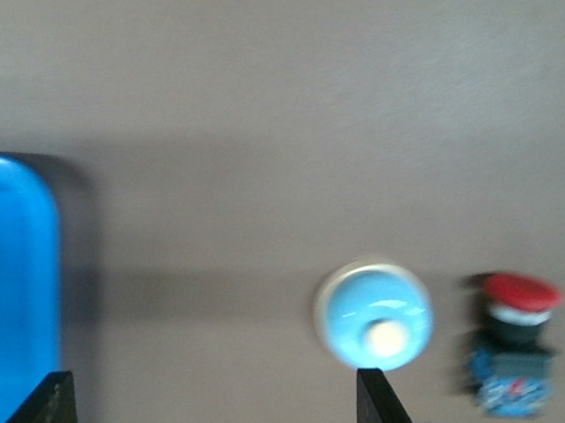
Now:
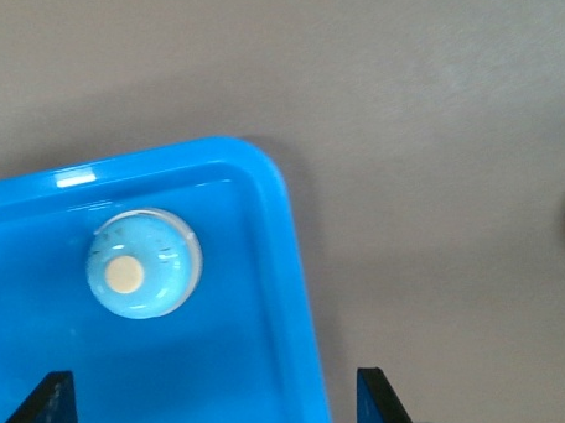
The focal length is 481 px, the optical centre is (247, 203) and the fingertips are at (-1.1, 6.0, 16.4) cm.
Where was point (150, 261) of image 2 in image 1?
out of view
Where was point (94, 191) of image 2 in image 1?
out of view
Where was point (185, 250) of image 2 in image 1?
out of view
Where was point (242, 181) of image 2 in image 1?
[26, 197]
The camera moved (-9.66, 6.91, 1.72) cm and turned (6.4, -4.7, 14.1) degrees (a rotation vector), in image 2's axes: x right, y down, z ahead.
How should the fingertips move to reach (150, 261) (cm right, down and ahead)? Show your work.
Match in image 1: out of view, so can't triangulate
Depth by eye ≈ 25.0 cm
Right of the camera = (x - centre x) * depth / focal length = (150 - 247) * 25.0 / 481 = -5.0 cm
Down from the camera = (y - centre y) * depth / focal length = (261 - 203) * 25.0 / 481 = 3.0 cm
From the fingertips = (right, down, depth) - fingertips = (-5.0, 3.0, 25.0) - (-1.1, 6.0, 16.4) = (-3.9, -3.0, 8.6) cm
If I closed now, would that point be between the fingertips? no
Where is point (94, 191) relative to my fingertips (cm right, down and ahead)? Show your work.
Match in image 1: out of view, so can't triangulate
Depth by eye ≈ 26.6 cm
Right of the camera = (x - centre x) * depth / focal length = (94 - 247) * 26.6 / 481 = -8.5 cm
Down from the camera = (y - centre y) * depth / focal length = (191 - 203) * 26.6 / 481 = -0.7 cm
From the fingertips = (right, down, depth) - fingertips = (-8.5, -0.7, 26.6) - (-1.1, 6.0, 16.4) = (-7.4, -6.7, 10.2) cm
If I closed now, would that point be between the fingertips? no
